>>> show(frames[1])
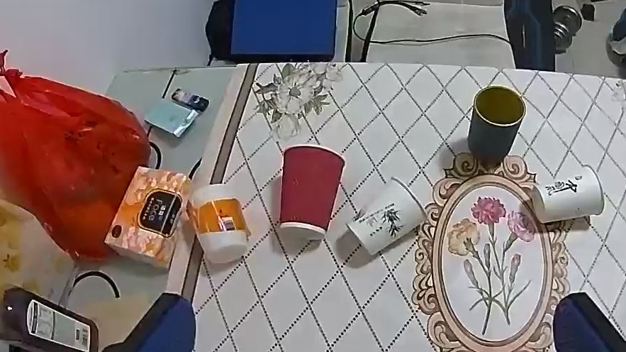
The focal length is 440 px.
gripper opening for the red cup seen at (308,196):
72 mm.
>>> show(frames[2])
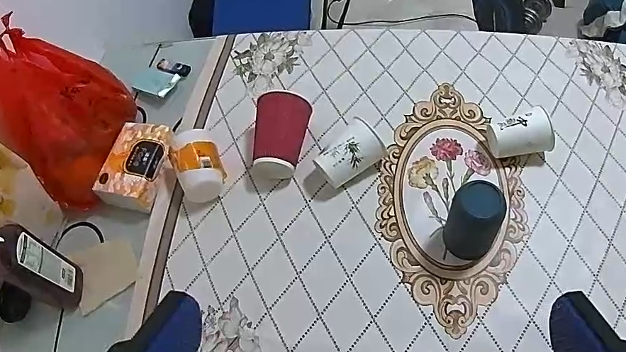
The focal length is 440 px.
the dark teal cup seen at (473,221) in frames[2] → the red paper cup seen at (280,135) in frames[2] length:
293 mm.
